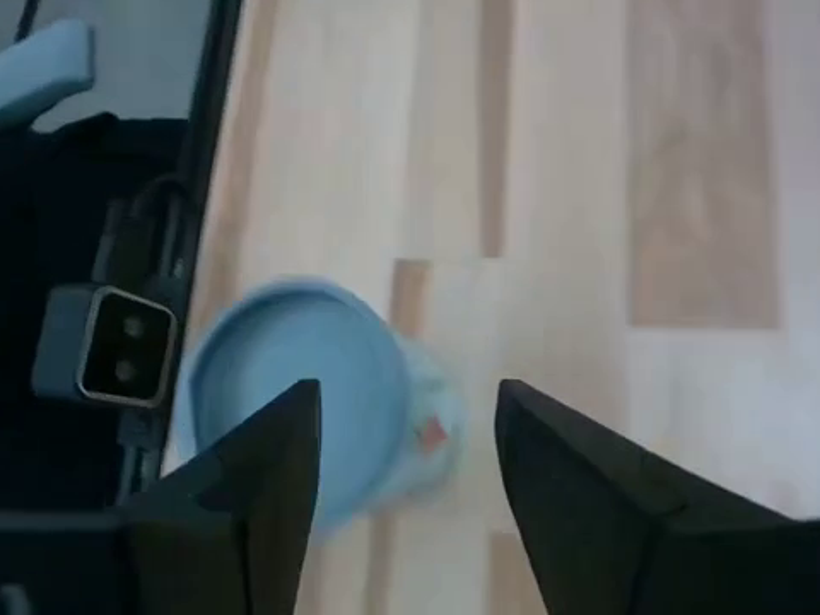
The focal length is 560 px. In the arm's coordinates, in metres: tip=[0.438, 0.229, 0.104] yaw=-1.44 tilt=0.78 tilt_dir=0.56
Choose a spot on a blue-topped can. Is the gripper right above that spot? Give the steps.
Blue-topped can: at (356, 376)
Spot straight below the gripper: (499, 449)
Offset right in the image ≈ -0.021 m
Offset up in the image ≈ 0.012 m
Image right, in the arm's axes = (cos(yaw), sin(yaw)) = (cos(-1.44), sin(-1.44)) = (0.130, -0.991)
Image up, in the arm's axes = (-sin(yaw), cos(yaw)) = (0.991, 0.130)
Move = offset right × image right + offset up × image up = -0.021 × (0.130, -0.991) + 0.012 × (0.991, 0.130) = (0.009, 0.022) m
New position = tip + move = (0.438, 0.229) + (0.009, 0.022) = (0.447, 0.251) m
Length of the move = √(0.009² + 0.022²) = 0.024 m
Lined up (within 0.02 m)? 0.024 ≥ 0.02, so no
